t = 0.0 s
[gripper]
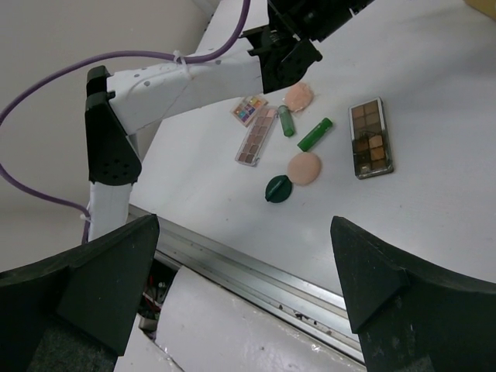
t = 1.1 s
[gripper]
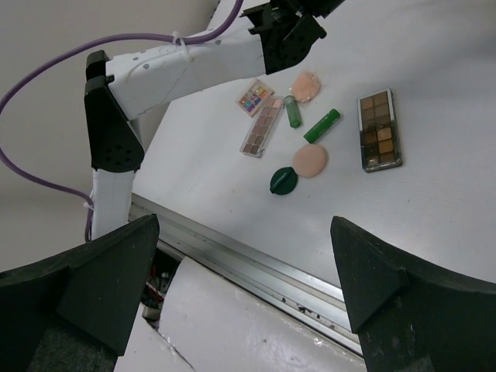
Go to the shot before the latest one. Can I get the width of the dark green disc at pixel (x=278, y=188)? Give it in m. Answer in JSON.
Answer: {"estimate_m": 0.046}
